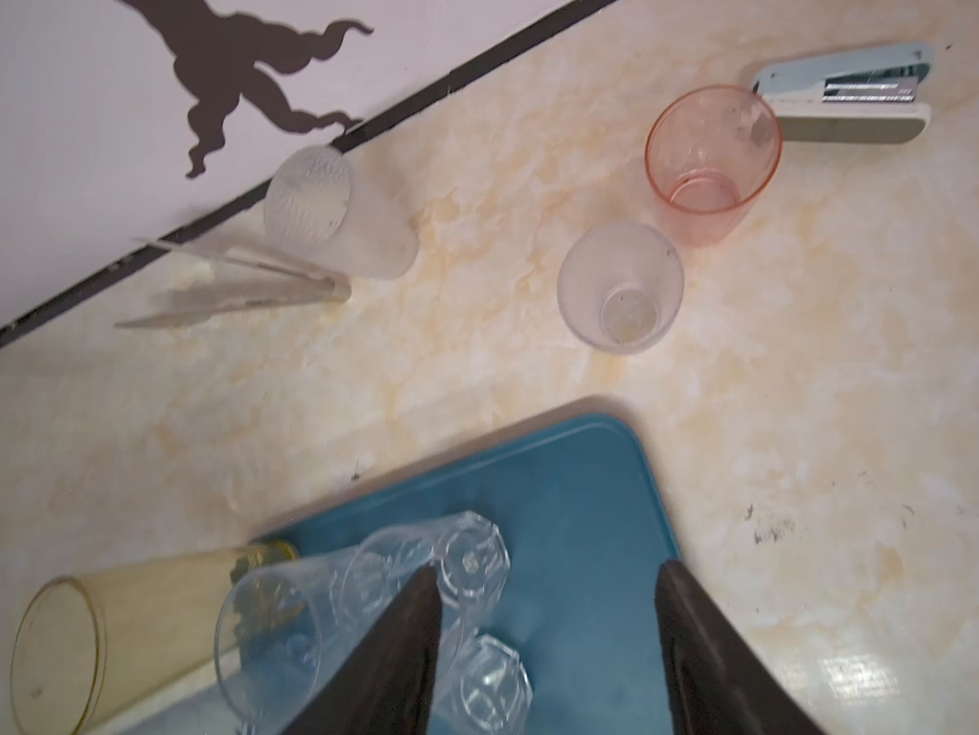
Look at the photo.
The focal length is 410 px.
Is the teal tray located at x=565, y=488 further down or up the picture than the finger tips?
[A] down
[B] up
B
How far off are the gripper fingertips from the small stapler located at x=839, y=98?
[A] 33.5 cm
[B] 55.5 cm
A
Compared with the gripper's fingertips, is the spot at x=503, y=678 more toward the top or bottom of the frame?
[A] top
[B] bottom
B
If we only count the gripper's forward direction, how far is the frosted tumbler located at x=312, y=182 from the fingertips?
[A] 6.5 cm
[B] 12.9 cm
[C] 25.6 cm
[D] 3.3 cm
C
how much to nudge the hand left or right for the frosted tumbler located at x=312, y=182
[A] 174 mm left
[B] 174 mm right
A
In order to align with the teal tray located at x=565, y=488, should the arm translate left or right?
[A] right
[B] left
A
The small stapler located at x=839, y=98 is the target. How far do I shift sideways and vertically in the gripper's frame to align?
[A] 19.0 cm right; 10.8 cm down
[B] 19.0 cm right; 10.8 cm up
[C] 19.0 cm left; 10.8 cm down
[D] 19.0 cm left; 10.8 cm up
B
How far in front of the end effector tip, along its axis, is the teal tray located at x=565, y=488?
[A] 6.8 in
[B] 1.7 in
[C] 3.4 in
A
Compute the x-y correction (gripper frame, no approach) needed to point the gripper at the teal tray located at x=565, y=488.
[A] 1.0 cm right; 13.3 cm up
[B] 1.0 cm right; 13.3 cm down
B
